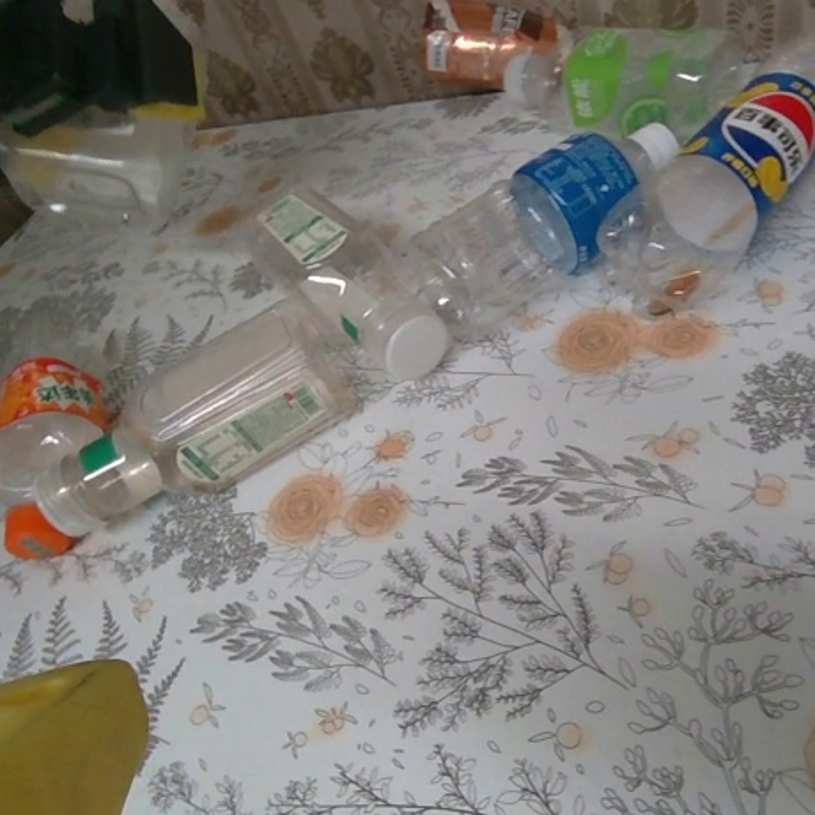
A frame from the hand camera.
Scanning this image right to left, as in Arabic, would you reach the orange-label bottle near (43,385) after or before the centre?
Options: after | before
after
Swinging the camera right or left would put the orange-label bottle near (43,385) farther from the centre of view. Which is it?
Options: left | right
right
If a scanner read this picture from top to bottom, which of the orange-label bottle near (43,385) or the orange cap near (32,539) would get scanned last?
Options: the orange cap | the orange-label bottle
the orange cap
